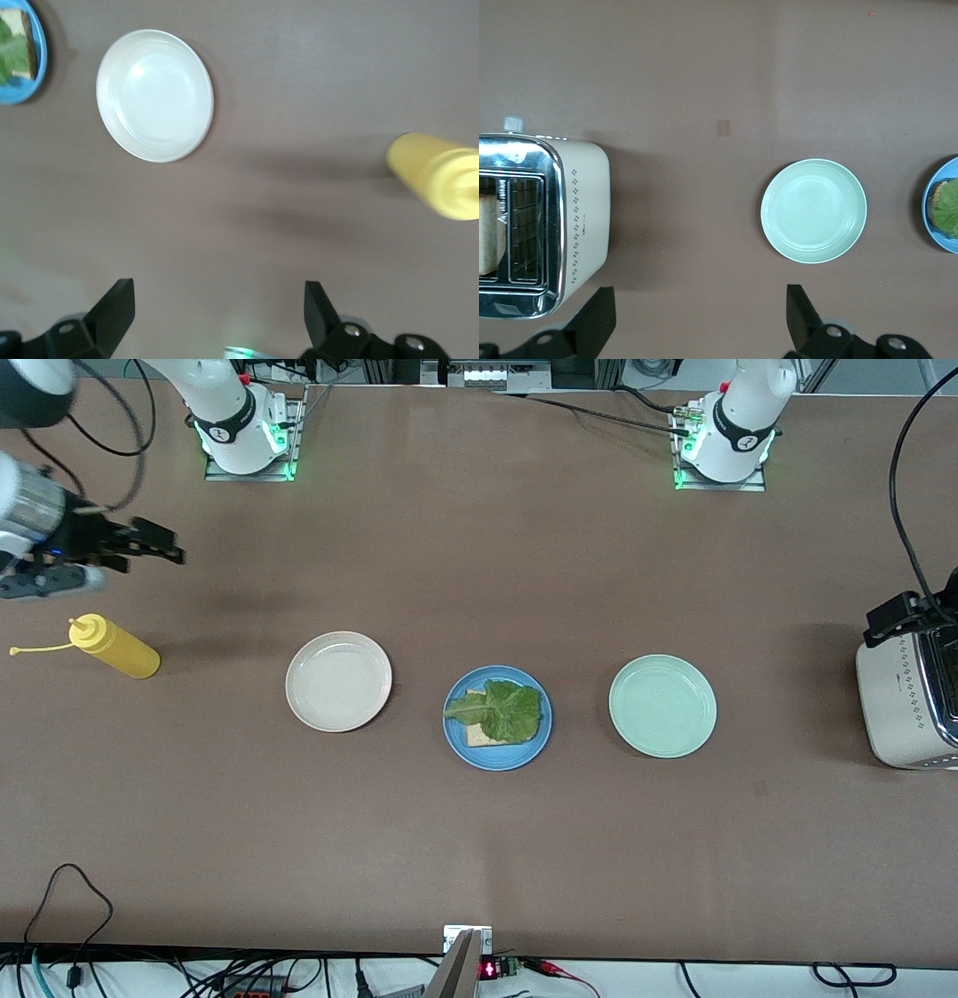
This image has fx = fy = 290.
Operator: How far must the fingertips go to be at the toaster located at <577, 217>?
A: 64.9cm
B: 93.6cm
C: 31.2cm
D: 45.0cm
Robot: C
